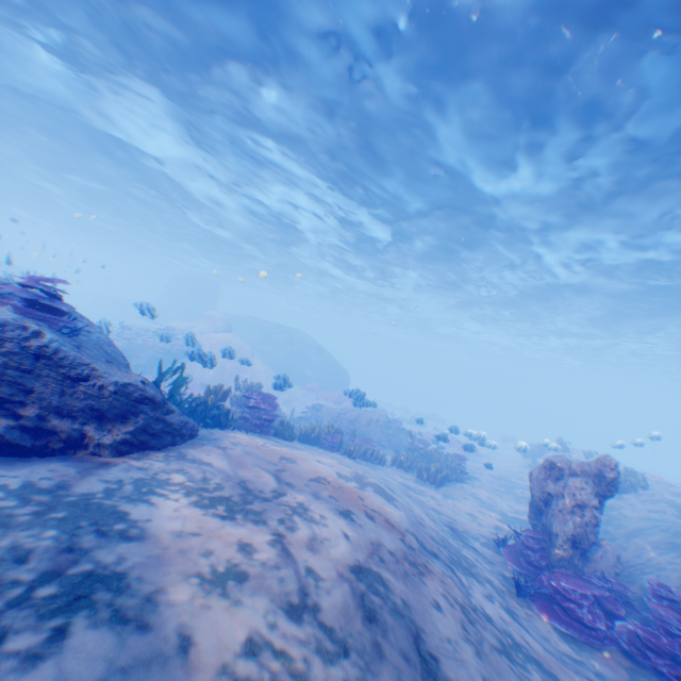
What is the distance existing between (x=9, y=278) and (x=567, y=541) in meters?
16.9

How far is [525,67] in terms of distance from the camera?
937 cm

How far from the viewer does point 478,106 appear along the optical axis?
10984 mm

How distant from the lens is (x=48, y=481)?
145 inches

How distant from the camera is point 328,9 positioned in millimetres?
9125

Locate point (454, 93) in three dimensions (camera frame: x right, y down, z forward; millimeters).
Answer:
(3593, -7771, 10695)

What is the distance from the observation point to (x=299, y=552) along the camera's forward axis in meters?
3.47

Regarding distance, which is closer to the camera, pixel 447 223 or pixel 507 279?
pixel 447 223

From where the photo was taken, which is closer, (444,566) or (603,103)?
(444,566)

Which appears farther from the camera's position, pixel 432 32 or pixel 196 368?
pixel 196 368

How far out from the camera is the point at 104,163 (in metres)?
22.2

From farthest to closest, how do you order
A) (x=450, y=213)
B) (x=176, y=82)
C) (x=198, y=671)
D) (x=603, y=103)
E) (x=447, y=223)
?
(x=447, y=223) > (x=450, y=213) > (x=176, y=82) > (x=603, y=103) > (x=198, y=671)

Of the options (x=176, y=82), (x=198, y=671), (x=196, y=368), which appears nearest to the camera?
(x=198, y=671)

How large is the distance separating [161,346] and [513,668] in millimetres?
22675

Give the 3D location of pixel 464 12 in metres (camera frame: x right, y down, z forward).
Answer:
(3.06, -8.10, 8.40)

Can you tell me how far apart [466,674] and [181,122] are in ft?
66.2

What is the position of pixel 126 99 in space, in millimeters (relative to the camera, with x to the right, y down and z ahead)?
(-9499, -10678, 15086)

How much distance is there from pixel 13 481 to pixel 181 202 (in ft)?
87.3

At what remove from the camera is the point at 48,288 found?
5.23 meters

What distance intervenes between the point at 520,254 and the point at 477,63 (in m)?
13.2

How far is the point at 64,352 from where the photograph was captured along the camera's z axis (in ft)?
15.0

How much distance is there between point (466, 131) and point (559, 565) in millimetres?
13133

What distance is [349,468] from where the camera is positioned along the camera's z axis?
23.7 ft
